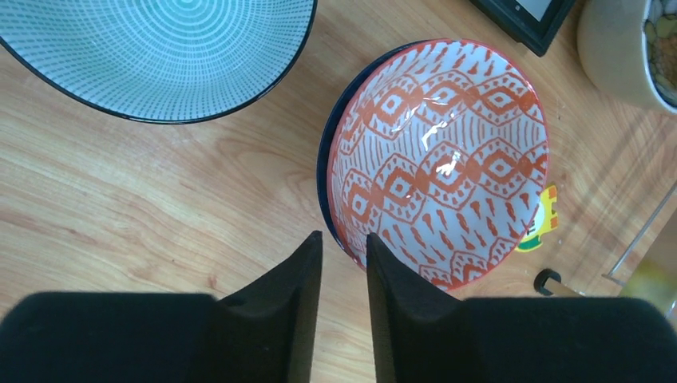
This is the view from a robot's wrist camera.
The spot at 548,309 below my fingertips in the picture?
Yes.
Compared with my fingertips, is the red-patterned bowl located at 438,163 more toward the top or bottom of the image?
Top.
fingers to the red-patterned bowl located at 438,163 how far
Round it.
Approximately 9 cm.
